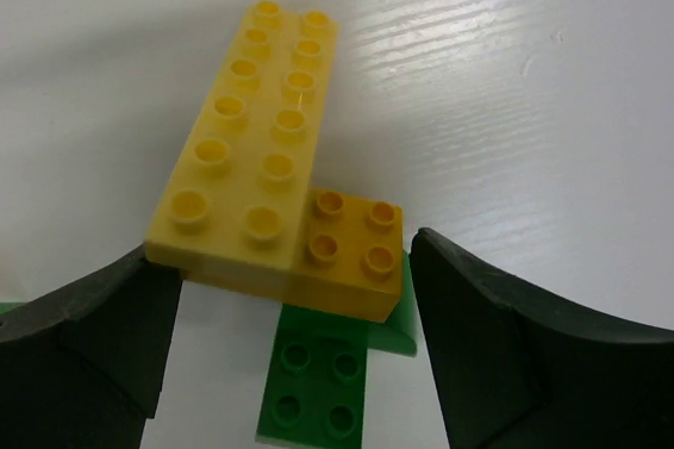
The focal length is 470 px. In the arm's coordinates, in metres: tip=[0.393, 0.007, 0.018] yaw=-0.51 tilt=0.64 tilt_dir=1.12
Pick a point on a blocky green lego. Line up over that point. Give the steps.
Blocky green lego: at (312, 407)
Spot straight below the gripper: (297, 239)
Offset right in the image ≈ 0.005 m
Offset up in the image ≈ -0.029 m
Image right, in the arm's axes = (cos(yaw), sin(yaw)) = (cos(-0.51), sin(-0.51)) = (0.873, -0.488)
Image up, in the arm's axes = (-sin(yaw), cos(yaw)) = (0.488, 0.873)
Move = offset right × image right + offset up × image up = 0.005 × (0.873, -0.488) + (-0.029) × (0.488, 0.873) = (-0.010, -0.028) m
New position = tip + move = (0.393, 0.007) + (-0.010, -0.028) = (0.383, -0.021) m
Distance to move = √((-0.010)² + (-0.028)²) = 0.030 m
Already lined up (within 0.02 m)? 0.030 ≥ 0.02, so no
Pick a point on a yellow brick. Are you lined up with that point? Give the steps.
Yellow brick: at (228, 222)
Spot straight below the gripper: (297, 239)
Offset right in the image ≈ -0.012 m
Offset up in the image ≈ 0.022 m
Image right, in the arm's axes = (cos(yaw), sin(yaw)) = (cos(-0.51), sin(-0.51)) = (0.873, -0.488)
Image up, in the arm's axes = (-sin(yaw), cos(yaw)) = (0.488, 0.873)
Move = offset right × image right + offset up × image up = -0.012 × (0.873, -0.488) + 0.022 × (0.488, 0.873) = (0.000, 0.025) m
New position = tip + move = (0.393, 0.007) + (0.000, 0.025) = (0.393, 0.032) m
Distance to move = √(0.000² + 0.025²) = 0.025 m
Lined up (within 0.02 m)? 0.025 ≥ 0.02, so no
